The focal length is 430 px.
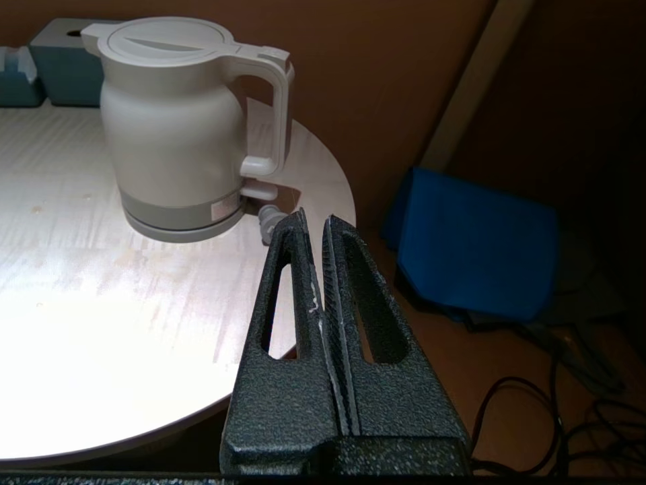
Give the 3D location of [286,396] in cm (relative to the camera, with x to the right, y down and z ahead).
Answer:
(-0.6, 2.6, 7.2)

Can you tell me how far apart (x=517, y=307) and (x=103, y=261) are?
26.57 inches

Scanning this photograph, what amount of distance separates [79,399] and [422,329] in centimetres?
58.3

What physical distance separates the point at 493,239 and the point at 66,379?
2.324 ft

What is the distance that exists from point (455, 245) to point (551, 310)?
0.698 feet

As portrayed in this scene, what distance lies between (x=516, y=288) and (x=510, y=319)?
56 mm

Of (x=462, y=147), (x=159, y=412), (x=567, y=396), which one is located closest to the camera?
(x=159, y=412)

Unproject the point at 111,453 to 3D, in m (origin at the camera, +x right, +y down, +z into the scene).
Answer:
(-0.160, 0.159, 0.310)

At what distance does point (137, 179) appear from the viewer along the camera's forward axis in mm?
411

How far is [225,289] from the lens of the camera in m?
0.416

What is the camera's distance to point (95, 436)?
31.1 cm

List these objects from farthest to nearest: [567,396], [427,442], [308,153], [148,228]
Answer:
[567,396]
[308,153]
[148,228]
[427,442]

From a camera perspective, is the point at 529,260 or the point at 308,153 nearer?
the point at 308,153

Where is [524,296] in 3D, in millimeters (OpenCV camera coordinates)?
(353, 96, 791)

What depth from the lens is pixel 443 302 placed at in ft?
2.513

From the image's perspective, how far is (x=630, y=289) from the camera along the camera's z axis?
79.3 centimetres

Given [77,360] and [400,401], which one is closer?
[400,401]

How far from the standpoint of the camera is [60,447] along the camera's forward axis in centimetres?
30.3

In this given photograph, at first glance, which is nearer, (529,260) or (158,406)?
(158,406)

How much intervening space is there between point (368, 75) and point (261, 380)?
2.526ft

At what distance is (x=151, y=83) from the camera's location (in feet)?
1.136

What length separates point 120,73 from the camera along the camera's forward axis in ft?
1.135

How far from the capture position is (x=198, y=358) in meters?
0.364
